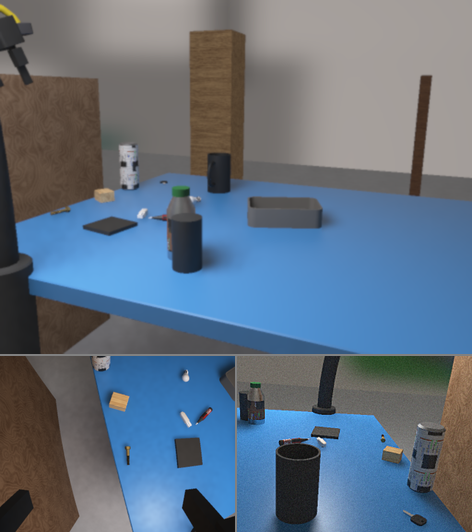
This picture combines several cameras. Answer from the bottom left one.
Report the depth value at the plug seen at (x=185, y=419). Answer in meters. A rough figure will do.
0.40 meters, roughly.
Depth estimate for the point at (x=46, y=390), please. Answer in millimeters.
857 millimeters, roughly.
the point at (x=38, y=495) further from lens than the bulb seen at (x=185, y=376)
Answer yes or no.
Yes.
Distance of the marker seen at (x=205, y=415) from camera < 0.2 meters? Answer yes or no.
No.
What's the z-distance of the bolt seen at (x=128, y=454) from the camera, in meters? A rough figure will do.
Roughly 0.38 meters.
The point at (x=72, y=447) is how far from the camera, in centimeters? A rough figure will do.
101 centimeters from the camera.
